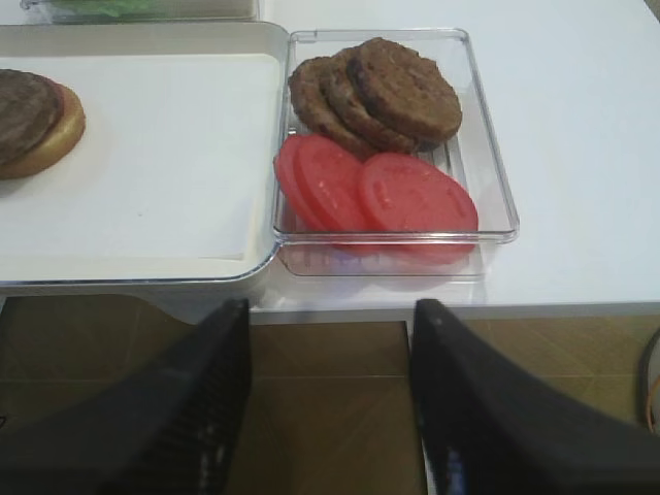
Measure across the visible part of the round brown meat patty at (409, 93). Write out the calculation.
True size ~ 8.8 cm
Endpoints: (349, 61), (460, 120)
Size in pixels = sqrt((460 - 349)**2 + (120 - 61)**2) = 126 px
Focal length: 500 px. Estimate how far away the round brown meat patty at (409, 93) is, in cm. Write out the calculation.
Distance from the camera = focal length * true size / size in pixels = 500 * 8.8 / 126 = 34.9 cm
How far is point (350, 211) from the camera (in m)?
0.285
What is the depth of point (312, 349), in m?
1.172
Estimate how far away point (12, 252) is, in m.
0.319
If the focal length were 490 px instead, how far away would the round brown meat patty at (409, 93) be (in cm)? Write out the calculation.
Distance from the camera = focal length * true size / size in pixels = 490 * 8.8 / 126 = 34.2 cm
